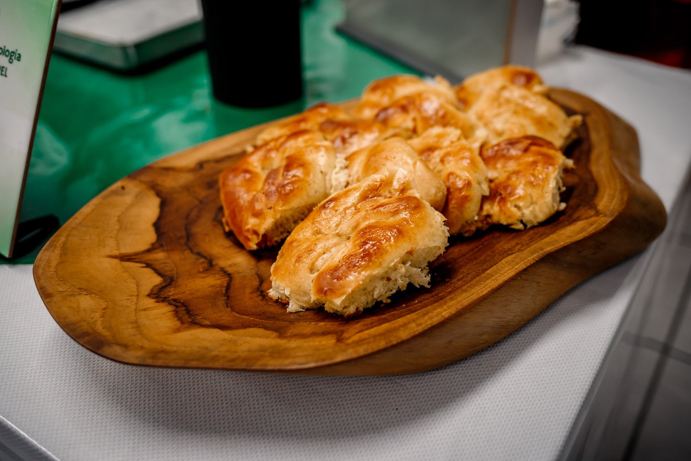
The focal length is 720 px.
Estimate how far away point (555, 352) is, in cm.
38.3
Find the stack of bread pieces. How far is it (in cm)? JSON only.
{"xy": [397, 182], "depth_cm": 39.4}
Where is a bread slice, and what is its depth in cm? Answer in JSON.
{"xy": [360, 246], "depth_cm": 36.2}
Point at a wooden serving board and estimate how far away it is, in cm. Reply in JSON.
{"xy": [227, 312], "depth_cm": 37.6}
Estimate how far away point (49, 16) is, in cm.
38.8
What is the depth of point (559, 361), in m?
0.38
